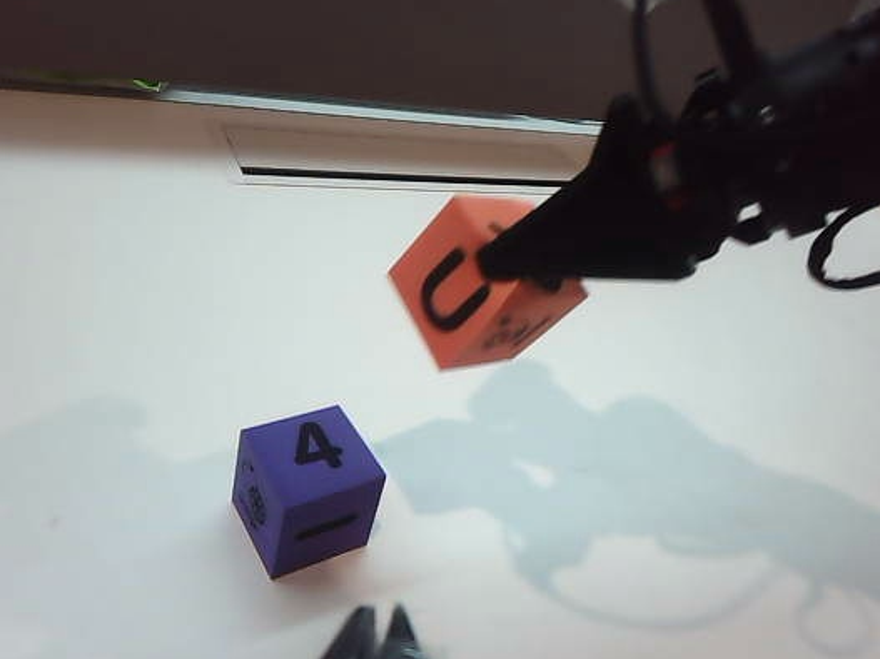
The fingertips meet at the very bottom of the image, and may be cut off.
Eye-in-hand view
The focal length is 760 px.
how far ahead of the gripper tips is the orange block at (471, 319) along its axis
Reply in plain English.
The remaining forward travel before the fingers are even with the orange block at (471, 319) is 20.1 centimeters.
how far ahead of the gripper tips is the purple block at (309, 481) along its axis
Reply in plain English.
The remaining forward travel before the fingers are even with the purple block at (309, 481) is 19.8 centimeters.
How far do I need to slide sideways to line up with the purple block at (309, 481)? Reply in plain English.
The left-right offset of the purple block at (309, 481) with respect to the end effector is 5.7 centimeters left.
